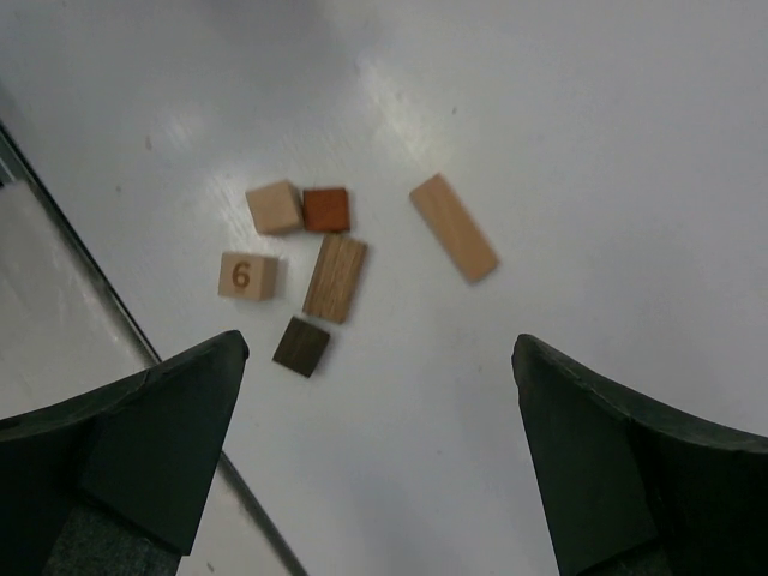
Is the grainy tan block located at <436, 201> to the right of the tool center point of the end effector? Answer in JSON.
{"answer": true}
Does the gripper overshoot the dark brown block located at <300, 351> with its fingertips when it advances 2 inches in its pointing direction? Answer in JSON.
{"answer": false}
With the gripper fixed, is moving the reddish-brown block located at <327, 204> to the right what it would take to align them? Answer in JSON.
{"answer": true}
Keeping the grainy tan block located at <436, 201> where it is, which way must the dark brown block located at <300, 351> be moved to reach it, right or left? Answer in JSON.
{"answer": "right"}
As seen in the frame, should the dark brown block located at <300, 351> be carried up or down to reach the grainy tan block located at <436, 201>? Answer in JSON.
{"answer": "up"}
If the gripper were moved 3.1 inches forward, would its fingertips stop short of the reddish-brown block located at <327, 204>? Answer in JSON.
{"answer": true}
